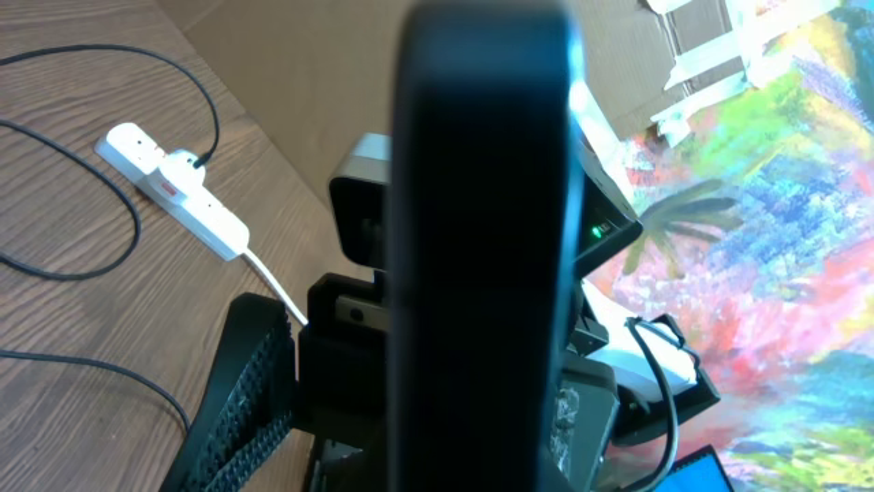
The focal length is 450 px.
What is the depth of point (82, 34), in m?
0.568
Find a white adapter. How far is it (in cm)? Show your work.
Location: (161, 172)
Endpoints: (163, 207), (195, 169)
Span in pixels = sqrt((195 - 163)^2 + (207 - 169)^2) = 50 px
Real span: about 6.2 cm
Distance = focal length * real span / span in pixels = 450 * 6.2 / 50 = 55.8 cm
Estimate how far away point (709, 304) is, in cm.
116.9
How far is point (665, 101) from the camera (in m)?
0.870
